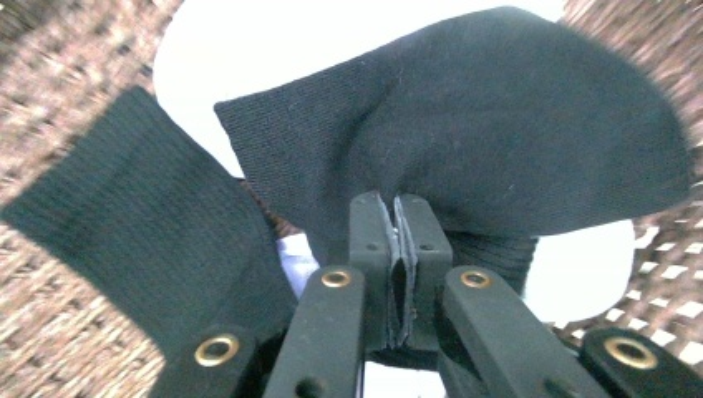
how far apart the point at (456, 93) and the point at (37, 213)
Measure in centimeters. My estimate is 16.3 centimeters.
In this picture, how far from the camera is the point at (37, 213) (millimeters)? 135 millimeters.
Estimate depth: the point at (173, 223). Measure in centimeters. Around 14.6 centimeters.
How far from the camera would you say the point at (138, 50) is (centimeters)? Roughly 14.4 centimeters from the viewpoint.
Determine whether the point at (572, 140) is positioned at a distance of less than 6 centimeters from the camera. No
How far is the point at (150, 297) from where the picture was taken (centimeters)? That's 14.8 centimeters.
